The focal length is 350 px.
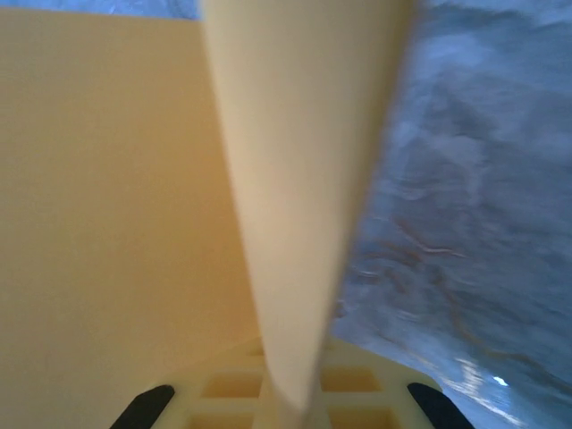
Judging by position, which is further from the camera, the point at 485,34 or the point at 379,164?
the point at 379,164

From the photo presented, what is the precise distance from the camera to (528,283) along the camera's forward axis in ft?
0.25

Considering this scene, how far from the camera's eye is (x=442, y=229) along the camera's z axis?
3.56 inches

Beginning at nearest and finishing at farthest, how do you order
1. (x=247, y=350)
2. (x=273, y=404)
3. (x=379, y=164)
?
1. (x=273, y=404)
2. (x=247, y=350)
3. (x=379, y=164)

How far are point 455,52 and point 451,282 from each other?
0.06 metres

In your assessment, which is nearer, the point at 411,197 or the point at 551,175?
the point at 551,175

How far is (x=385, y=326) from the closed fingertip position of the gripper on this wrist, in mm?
34

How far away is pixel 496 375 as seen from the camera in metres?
0.09

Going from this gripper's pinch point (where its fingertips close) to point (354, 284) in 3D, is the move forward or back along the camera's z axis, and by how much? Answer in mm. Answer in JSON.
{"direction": "forward", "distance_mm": 23}

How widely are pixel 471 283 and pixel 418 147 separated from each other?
37mm

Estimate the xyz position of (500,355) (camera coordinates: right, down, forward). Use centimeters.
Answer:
(5.2, 3.4, 8.4)

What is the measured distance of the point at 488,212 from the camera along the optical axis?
81mm

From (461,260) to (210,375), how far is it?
66mm

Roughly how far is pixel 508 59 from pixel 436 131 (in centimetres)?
2.1

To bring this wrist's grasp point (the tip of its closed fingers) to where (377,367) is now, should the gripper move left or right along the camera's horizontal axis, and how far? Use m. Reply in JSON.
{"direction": "right", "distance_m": 0.017}

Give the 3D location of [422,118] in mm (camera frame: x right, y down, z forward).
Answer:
(35, -25, 90)

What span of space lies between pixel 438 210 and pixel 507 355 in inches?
1.51

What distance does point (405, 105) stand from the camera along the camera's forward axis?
0.09 meters

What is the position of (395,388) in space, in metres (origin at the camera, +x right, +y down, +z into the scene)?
(0.019, 0.031, 0.061)

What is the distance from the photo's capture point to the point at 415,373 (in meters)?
0.07

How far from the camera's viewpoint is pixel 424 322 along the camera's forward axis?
9.9cm

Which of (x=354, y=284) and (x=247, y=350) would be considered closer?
(x=247, y=350)

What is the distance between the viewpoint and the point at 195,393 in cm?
6.1

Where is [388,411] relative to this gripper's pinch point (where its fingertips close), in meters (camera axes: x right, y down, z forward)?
(0.016, -0.003, -0.036)

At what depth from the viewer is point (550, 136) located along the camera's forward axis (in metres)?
0.07

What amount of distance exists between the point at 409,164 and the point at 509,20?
3.8 centimetres

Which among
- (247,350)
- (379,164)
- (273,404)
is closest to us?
(273,404)
